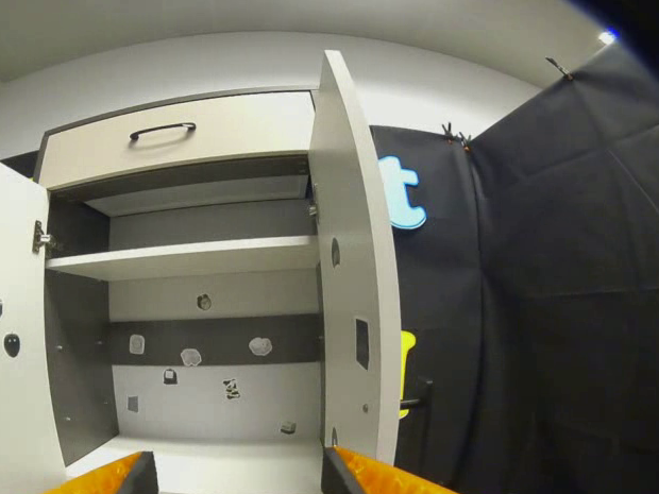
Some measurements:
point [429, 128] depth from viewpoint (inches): 51
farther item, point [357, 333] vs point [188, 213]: point [188, 213]
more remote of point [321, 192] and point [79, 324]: point [79, 324]
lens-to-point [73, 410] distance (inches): 18
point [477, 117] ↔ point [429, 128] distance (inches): 14
